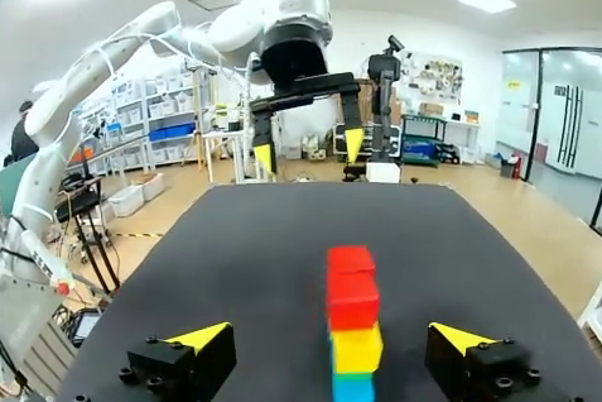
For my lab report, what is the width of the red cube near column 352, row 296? About 0.032m.
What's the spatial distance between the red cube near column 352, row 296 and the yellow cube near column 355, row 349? About 0.039m.
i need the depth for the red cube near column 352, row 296 About 0.164m.
